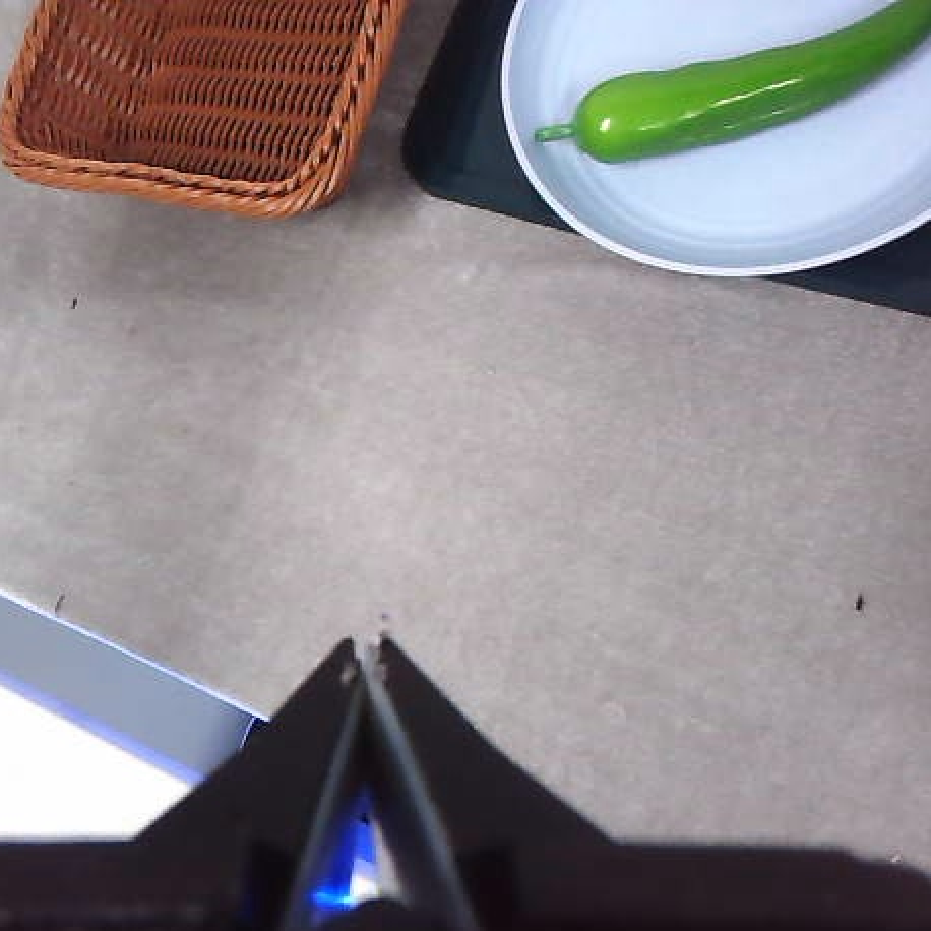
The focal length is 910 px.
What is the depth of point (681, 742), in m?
0.335
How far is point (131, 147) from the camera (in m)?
0.473
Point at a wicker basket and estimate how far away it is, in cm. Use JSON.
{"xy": [198, 102], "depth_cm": 46.4}
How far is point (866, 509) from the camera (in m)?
0.328
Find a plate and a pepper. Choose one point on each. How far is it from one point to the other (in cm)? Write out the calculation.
Plate: at (812, 192), depth: about 34.9 cm
Pepper: at (645, 112), depth: about 35.0 cm
Gap across the image: about 7.0 cm
Depth gap = 35.0 - 34.9 = 0.1 cm
Straight-line distance = sqrt(gap across the image^2 + depth gap^2) = sqrt(7.0^2 + 0.1^2) = 7.0 cm
